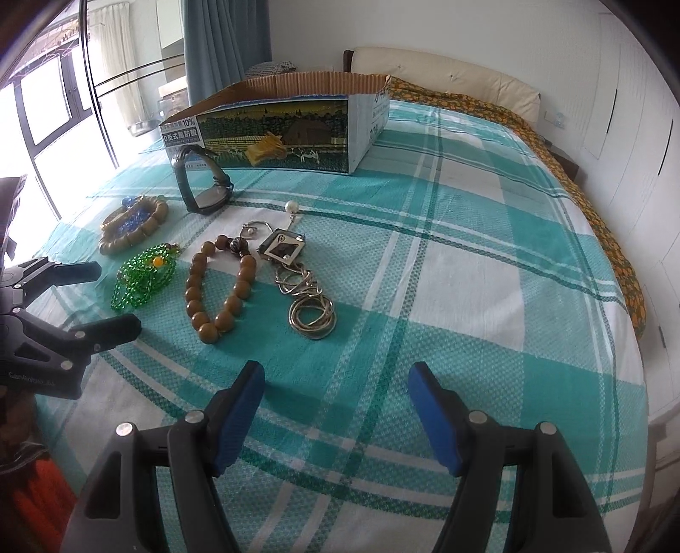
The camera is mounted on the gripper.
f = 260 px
Prompt: between point [485, 420] and point [216, 252] which is further from camera
Response: Point [216, 252].

Prompt: What distance is there between point [480, 220] and point [348, 203]? (in mm)
Response: 119 millimeters.

Prompt: Looking at this photo, what's the depth of point [348, 203]? (in mm)
Response: 213 millimeters.

Prompt: What is the depth value of point [441, 143]? (in mm)
Response: 318 millimeters.

Prompt: Give the depth of point [480, 220] relative to the camera. (in mm)
Response: 199 millimeters.

